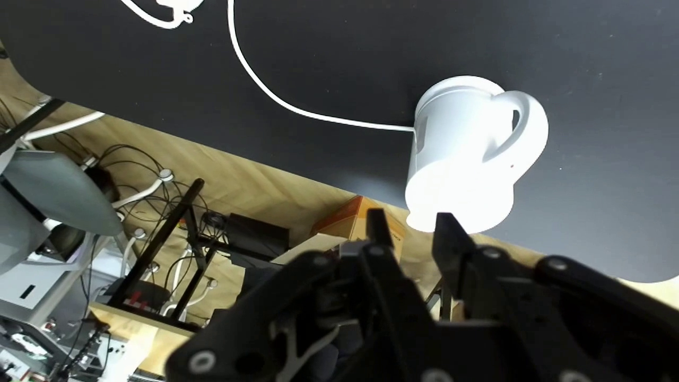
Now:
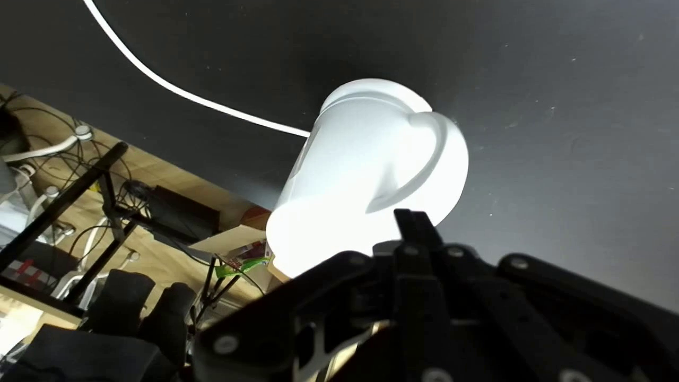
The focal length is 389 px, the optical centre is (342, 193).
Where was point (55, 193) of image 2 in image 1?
[142, 234]
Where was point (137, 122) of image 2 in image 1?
[266, 144]
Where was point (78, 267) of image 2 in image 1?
[170, 298]
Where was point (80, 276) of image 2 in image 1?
[174, 305]
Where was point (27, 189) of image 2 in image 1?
[121, 234]
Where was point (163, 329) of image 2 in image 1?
hidden
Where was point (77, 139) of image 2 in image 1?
[162, 181]
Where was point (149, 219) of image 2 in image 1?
[227, 244]
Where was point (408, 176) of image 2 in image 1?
[504, 137]
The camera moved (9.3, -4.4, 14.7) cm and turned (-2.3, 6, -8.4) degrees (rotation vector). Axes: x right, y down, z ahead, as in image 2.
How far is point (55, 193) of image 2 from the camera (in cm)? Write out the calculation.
In image 1: (142, 234)
Lens distortion: small
Without the rotation = (142, 234) rotated by (2.3, -6, 8.4) degrees = (85, 186)
Disparity in x = 85 - 55 = 30 px
Pixels from centre = 85 - 342 = -257 px
Depth = (focal length · move right - pixels from centre · move ahead) / disparity = (389 · 9.3 - (-257) · 14.7) / 30 = (3617.7 - (-3777.9)) / 30 = 7395.6 / 30 = 246.5 cm
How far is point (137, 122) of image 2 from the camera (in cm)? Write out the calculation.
In image 1: (266, 144)
Lens distortion: small
Without the rotation = (266, 144) rotated by (2.3, -6, 8.4) degrees = (232, 113)
Disparity in x = 232 - 137 = 95 px
Pixels from centre = 232 - 342 = -110 px
Depth = (focal length · move right - pixels from centre · move ahead) / disparity = (389 · 9.3 - (-110) · 14.7) / 95 = (3617.7 - (-1617)) / 95 = 5234.7 / 95 = 55.1 cm
